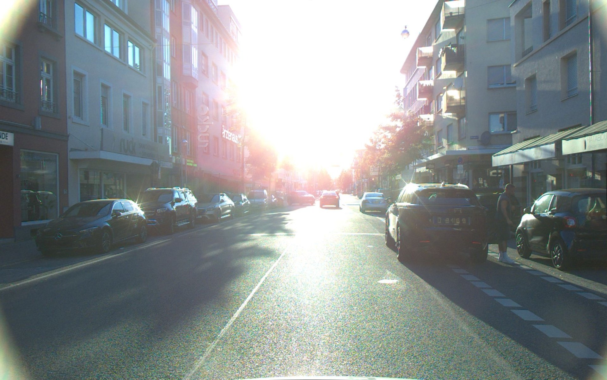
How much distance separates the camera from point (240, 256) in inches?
468

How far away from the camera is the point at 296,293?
7524mm

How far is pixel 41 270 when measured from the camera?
11.2m

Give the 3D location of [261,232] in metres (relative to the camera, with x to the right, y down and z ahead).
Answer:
(-1.73, 1.60, 18.86)

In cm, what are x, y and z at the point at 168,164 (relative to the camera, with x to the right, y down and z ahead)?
(-785, -117, 2865)

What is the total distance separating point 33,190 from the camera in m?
20.2

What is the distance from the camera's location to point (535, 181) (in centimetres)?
2609

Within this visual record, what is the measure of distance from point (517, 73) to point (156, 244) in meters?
19.7

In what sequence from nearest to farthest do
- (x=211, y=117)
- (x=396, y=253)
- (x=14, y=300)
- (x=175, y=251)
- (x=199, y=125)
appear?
(x=14, y=300)
(x=396, y=253)
(x=175, y=251)
(x=199, y=125)
(x=211, y=117)

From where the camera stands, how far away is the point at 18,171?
1721 centimetres

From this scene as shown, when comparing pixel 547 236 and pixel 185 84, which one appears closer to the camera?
pixel 547 236

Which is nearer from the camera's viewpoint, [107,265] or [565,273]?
[565,273]

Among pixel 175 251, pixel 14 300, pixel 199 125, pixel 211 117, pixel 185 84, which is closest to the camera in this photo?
pixel 14 300

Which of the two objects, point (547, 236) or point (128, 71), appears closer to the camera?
point (547, 236)

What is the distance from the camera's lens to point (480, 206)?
10.4 metres

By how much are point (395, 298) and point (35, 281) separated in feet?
22.5

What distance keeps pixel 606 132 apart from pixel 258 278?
11773 mm

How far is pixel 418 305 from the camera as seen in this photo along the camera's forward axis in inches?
271

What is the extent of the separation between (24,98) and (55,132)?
2.20 metres

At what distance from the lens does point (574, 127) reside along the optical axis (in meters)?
20.2

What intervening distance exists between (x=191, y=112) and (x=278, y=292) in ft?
104

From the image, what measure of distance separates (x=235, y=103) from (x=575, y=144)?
85.4 feet

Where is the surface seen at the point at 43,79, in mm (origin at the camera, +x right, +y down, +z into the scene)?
(-9905, -3816, 19088)
